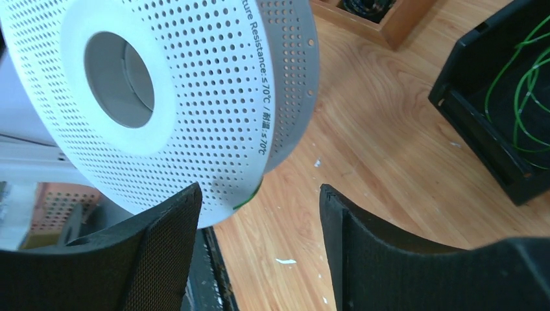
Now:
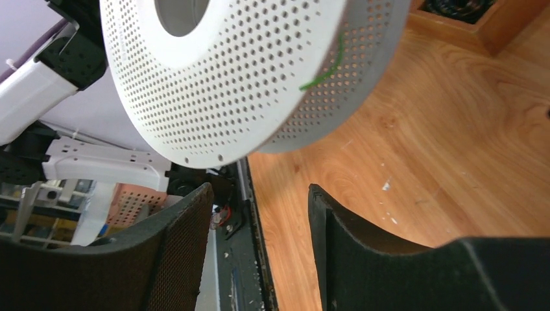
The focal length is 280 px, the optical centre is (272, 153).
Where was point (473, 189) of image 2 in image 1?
[383, 159]
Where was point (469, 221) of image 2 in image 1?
[381, 185]
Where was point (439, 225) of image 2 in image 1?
[359, 191]
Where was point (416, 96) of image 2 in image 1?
[338, 83]
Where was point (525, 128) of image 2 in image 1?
[416, 109]
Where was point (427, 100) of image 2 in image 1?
[347, 87]
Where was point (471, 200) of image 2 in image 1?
[381, 168]
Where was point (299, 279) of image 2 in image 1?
[247, 254]
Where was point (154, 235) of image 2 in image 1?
on the gripper
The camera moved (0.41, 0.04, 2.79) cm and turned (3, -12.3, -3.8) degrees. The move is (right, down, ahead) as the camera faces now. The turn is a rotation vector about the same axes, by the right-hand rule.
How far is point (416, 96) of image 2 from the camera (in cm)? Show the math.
Same point in image 1: (338, 83)
Lens distortion: small
Without the rotation = (338, 83) rotated by (-3, 12.3, 3.8) degrees = (409, 100)
Disparity in x = 409 - 416 = -7 px, too small to triangulate
Depth by eye ≈ 33.7 cm
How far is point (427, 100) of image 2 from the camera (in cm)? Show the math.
Same point in image 1: (347, 87)
Lens distortion: small
Without the rotation = (347, 87) rotated by (-3, 12.3, 3.8) degrees = (419, 105)
Disparity in x = 419 - 427 = -8 px, too small to triangulate
Depth by eye ≈ 32.2 cm
